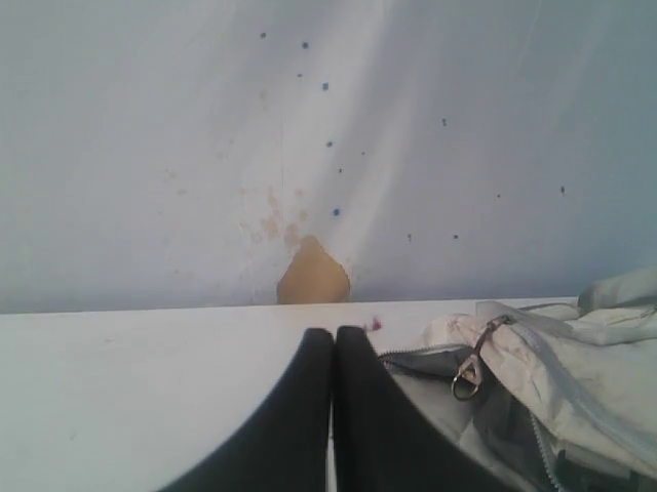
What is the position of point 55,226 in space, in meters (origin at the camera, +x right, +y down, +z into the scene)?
(-0.397, 0.004, 0.748)

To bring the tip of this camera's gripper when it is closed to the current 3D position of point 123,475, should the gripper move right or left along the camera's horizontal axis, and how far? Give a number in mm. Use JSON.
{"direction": "left", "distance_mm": 169}

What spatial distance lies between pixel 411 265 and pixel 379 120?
0.239m

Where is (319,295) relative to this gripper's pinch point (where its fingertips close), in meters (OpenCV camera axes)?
(-0.013, 0.085, 0.694)

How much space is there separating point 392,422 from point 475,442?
37.8 centimetres

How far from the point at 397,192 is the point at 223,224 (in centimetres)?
27.0

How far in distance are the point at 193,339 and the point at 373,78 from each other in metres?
0.431

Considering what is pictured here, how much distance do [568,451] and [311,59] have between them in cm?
55.0

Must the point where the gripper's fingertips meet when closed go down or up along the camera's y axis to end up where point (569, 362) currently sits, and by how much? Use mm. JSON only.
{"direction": "down", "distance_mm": 75}

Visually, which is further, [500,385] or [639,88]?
[639,88]

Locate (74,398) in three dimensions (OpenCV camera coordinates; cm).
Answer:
(-26.3, 18.3, 53.3)

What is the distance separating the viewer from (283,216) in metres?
0.771

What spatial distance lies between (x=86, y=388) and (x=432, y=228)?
0.516 m

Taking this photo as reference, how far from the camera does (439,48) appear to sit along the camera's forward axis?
2.278 feet

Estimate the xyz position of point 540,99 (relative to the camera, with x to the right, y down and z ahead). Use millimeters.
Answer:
(305, -177, 727)

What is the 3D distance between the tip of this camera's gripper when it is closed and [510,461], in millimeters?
321

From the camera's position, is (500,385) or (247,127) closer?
(500,385)

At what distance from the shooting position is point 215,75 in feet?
2.286

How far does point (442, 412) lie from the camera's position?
0.456 metres

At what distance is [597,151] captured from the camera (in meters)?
0.759

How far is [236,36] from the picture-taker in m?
0.683

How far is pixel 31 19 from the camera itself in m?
0.656

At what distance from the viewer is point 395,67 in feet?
2.308

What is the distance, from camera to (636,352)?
44.2cm

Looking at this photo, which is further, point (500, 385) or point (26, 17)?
point (26, 17)
